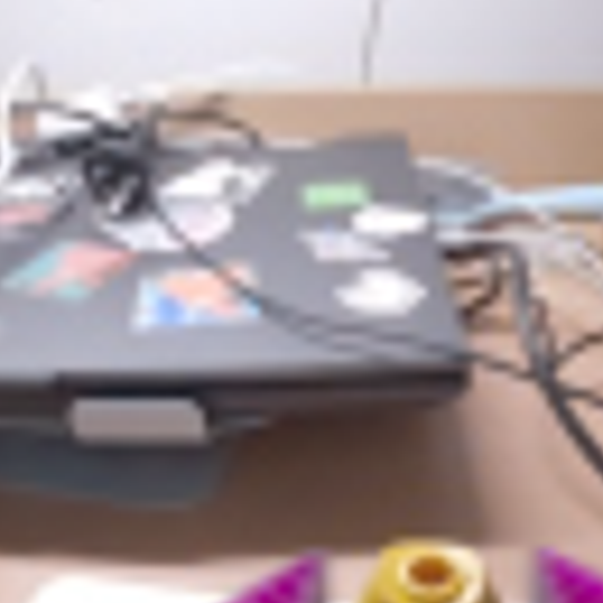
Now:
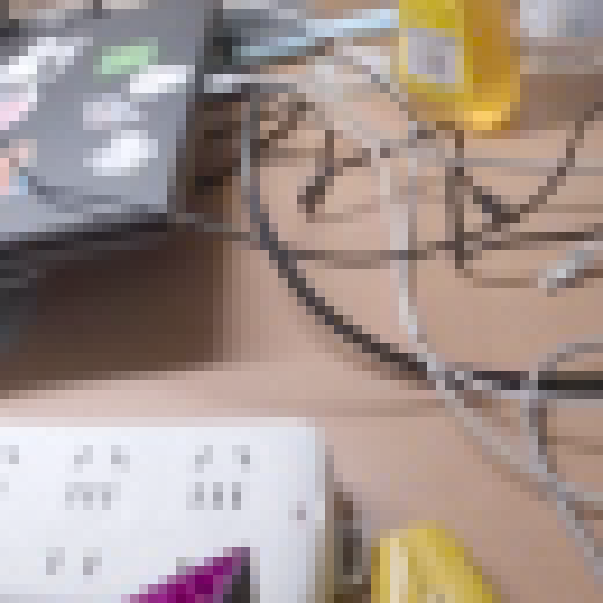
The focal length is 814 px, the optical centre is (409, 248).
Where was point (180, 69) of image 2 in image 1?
[410, 212]
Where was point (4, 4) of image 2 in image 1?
[157, 116]
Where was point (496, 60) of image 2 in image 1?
out of view
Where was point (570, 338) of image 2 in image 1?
out of view
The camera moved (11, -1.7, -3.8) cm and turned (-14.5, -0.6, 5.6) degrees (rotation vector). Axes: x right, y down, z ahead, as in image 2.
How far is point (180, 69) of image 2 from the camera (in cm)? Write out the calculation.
Same point in image 1: (410, 212)
Lens distortion: too large to triangulate
Depth ≈ 38.3 cm
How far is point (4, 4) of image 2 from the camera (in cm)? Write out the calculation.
Same point in image 1: (157, 116)
Lens distortion: too large to triangulate
Depth ≈ 48.3 cm
